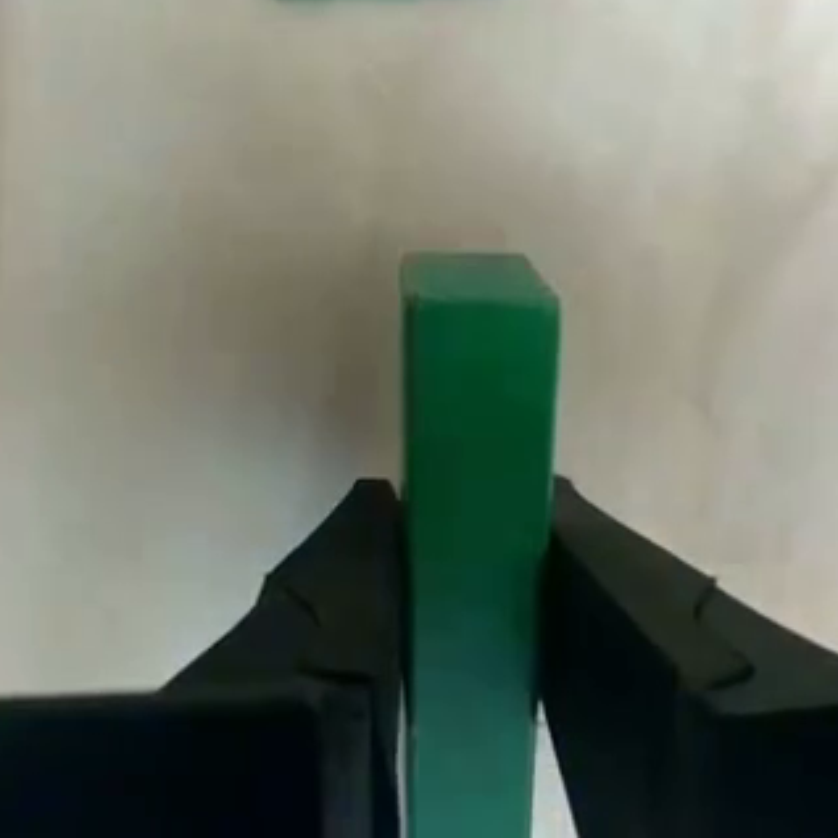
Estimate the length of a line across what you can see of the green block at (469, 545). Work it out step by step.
Physical size: about 1.4 cm
Edges: (409, 545), (546, 545)
Apparent size = 546 - 409 = 137 px
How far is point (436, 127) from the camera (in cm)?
10.8
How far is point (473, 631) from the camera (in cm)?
8.8
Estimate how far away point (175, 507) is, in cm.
12.2
